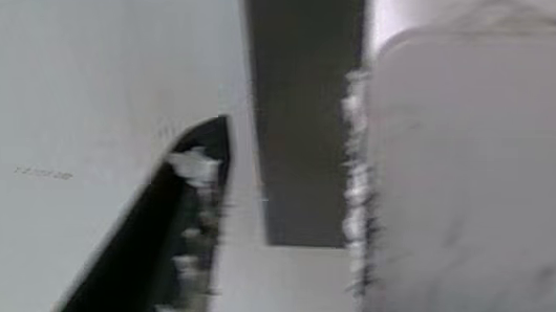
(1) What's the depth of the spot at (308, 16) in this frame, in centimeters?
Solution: 11.0 cm
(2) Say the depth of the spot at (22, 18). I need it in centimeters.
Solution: 13.4 cm
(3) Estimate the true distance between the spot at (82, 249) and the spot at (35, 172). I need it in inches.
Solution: 1.0 in
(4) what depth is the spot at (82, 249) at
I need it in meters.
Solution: 0.173 m
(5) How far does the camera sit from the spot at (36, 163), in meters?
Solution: 0.157 m
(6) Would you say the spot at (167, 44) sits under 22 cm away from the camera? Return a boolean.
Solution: True
